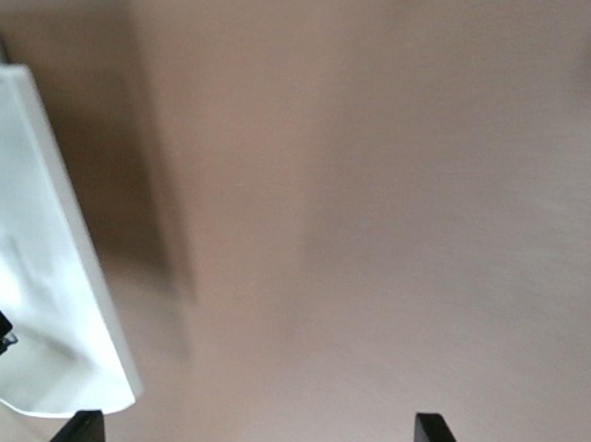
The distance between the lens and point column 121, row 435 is 67.5 centimetres.
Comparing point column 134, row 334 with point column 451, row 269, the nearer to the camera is point column 451, row 269.
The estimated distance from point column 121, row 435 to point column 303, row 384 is 39.5 centimetres.
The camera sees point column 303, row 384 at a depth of 40.0 centimetres.
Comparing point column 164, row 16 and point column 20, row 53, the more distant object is point column 20, row 53.
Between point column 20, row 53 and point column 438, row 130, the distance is 34.3 centimetres.
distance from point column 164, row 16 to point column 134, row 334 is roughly 32.3 centimetres
